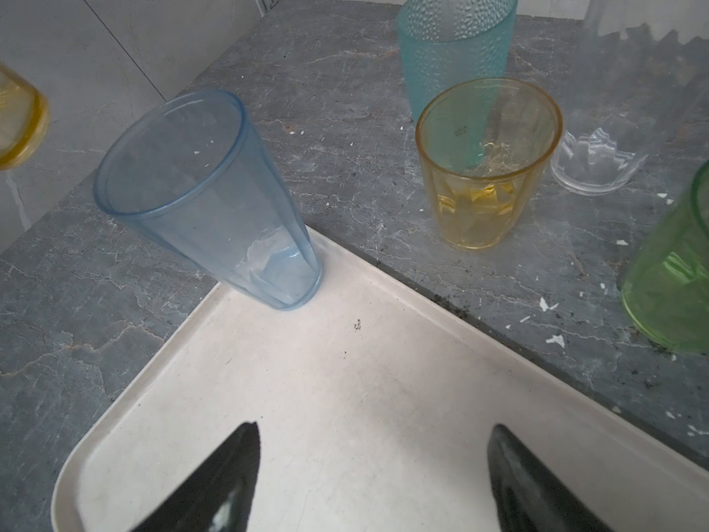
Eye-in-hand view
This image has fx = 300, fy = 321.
To centre the tall translucent blue tumbler seen at 177,161 in the next shot, should the wrist yaw left or right? -> Left.
Could the gripper sweep through the whole right half of the photo and hit the tall translucent blue tumbler seen at 177,161? -> No.
